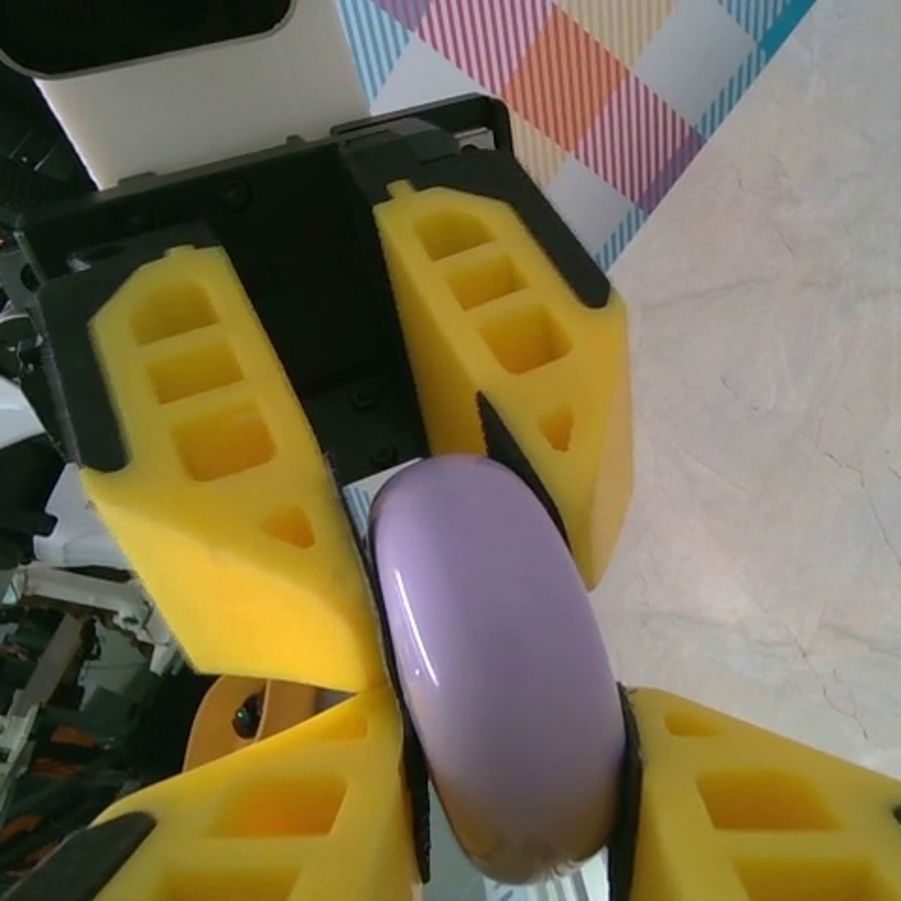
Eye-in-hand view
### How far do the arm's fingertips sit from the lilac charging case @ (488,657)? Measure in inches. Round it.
Roughly 1in

